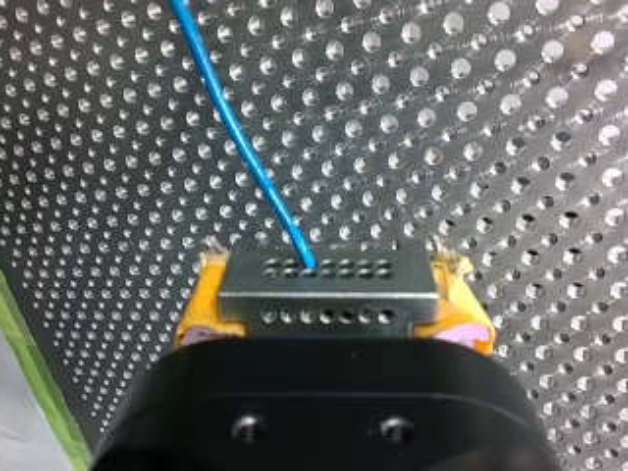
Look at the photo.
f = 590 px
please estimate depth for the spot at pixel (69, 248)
45.9 cm

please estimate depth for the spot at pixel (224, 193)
36.8 cm

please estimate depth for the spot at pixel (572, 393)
32.8 cm

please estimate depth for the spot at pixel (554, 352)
32.1 cm

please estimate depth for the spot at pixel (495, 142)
28.4 cm

